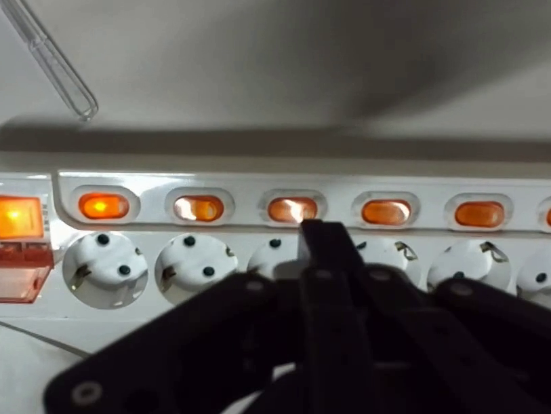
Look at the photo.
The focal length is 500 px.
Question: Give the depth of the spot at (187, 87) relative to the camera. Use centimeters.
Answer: ~23.4 centimeters

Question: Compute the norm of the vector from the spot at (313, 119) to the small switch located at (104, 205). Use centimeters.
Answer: ~10.7 centimeters

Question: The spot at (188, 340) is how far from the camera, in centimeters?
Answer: ~9.9 centimeters

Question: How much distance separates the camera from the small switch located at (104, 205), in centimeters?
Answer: ~21.3 centimeters

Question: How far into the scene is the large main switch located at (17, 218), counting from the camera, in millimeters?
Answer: ~211 millimeters

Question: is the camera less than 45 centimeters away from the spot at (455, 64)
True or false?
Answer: true

